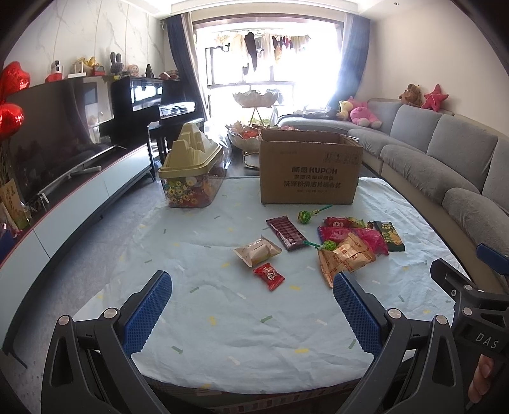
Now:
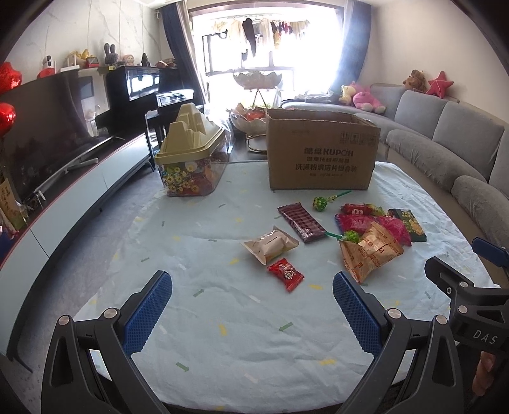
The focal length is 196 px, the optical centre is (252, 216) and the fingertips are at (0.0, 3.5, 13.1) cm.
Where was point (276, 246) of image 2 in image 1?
[262, 252]
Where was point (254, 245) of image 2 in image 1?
[242, 251]
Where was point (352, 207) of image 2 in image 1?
[333, 220]
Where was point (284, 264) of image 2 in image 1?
[267, 268]
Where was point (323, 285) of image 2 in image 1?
[301, 287]
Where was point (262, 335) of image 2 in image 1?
[245, 325]
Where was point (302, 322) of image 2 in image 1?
[281, 316]
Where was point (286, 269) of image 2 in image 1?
[269, 271]
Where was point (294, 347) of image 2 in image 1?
[272, 337]
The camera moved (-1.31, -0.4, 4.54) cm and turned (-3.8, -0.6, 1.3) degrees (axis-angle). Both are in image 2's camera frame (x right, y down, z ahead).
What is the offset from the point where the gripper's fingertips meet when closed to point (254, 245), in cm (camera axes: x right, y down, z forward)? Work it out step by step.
Same point in image 1: (242, 251)
Lens distortion: small
Without the rotation = (242, 251) rotated by (3.8, 0.6, -1.3) degrees = (245, 238)
Parallax in x = 245 - 254 = -9 px, too small to triangulate
Estimated depth: about 25.4 cm
Right of the camera = (x - centre x) * depth / focal length = (254 - 252) * 25.4 / 196 = 0.3 cm
Down from the camera = (y - centre y) * depth / focal length = (245 - 216) * 25.4 / 196 = 3.8 cm
Offset = (right, down, depth) - fingertips = (0.3, 3.8, 25.4) - (0.0, 3.5, 13.1) = (0.3, 0.3, 12.3) cm
Would closing now pinch that exact spot? no
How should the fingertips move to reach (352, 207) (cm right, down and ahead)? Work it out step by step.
Same point in image 1: (333, 220)
Lens distortion: too large to triangulate
Estimated depth: about 30.9 cm
Right of the camera: about 17.5 cm
Down from the camera: about -1.6 cm
Offset = (right, down, depth) - fingertips = (17.5, -1.6, 30.9) - (0.0, 3.5, 13.1) = (17.5, -5.1, 17.8) cm
Would closing now pinch that exact spot? no
